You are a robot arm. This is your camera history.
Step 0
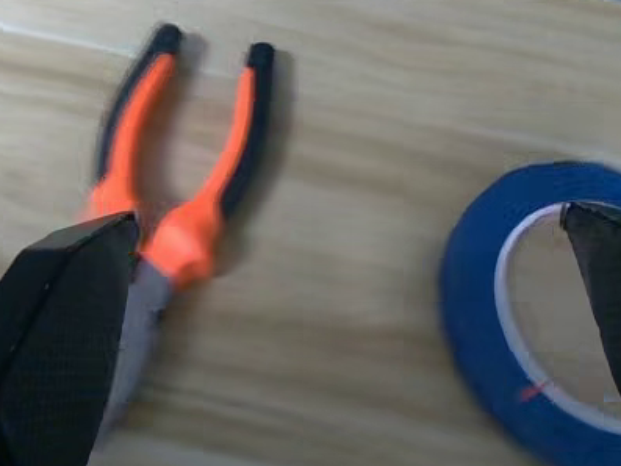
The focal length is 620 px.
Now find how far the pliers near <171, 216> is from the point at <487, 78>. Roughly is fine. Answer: approximately 0.15 m
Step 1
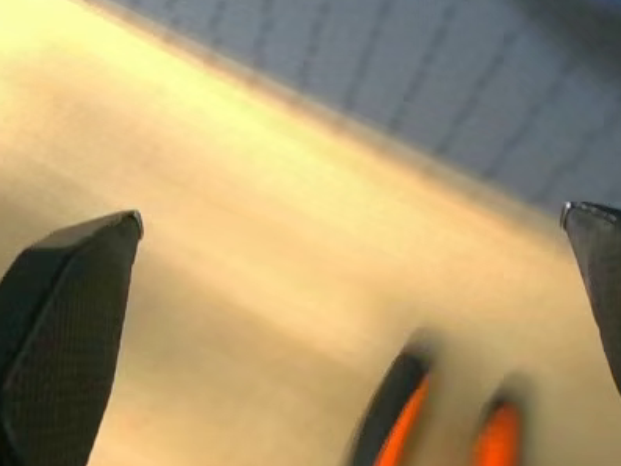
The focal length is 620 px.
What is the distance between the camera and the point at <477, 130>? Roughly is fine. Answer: approximately 0.25 m
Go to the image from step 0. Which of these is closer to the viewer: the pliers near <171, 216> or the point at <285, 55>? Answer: the pliers near <171, 216>
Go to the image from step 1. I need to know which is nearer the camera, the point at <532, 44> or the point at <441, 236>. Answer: the point at <532, 44>
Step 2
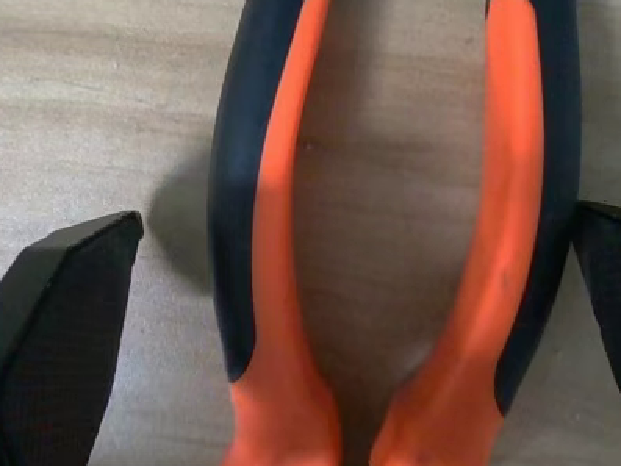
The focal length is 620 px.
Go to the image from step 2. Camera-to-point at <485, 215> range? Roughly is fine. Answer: approximately 0.10 m
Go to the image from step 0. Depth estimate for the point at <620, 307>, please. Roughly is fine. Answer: approximately 0.09 m
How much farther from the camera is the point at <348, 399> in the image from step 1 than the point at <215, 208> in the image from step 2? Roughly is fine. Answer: 0.15 m
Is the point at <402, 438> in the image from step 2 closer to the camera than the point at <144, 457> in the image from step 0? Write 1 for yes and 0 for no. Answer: 1
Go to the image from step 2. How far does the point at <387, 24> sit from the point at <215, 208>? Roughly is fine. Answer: approximately 0.05 m
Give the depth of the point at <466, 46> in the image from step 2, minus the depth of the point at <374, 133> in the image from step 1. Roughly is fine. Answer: -0.17 m
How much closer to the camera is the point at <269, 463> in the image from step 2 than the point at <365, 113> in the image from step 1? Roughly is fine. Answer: 0.17 m
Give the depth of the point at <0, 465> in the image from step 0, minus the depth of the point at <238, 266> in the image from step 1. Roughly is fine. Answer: -0.19 m
